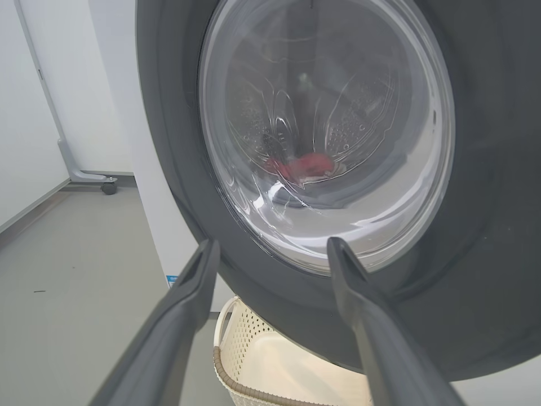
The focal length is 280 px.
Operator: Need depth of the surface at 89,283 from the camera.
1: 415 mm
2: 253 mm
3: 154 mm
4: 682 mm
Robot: 4
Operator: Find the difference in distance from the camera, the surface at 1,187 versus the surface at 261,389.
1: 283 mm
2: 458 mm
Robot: 1
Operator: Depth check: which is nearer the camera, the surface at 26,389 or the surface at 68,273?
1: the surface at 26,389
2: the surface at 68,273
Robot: 1
